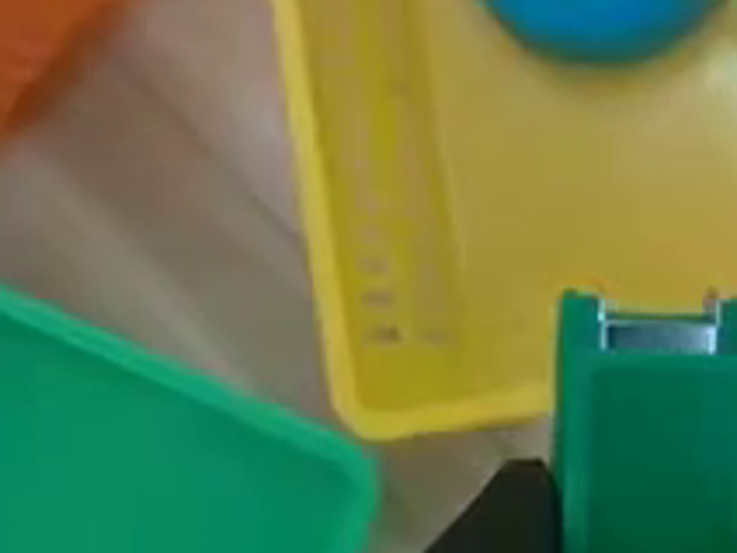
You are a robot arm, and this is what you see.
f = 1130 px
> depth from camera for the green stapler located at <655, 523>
8.4cm
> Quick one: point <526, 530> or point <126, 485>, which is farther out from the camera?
point <126, 485>
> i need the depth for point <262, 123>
28.1cm
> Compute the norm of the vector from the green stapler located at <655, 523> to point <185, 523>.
20.6cm
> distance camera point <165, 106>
29.0cm
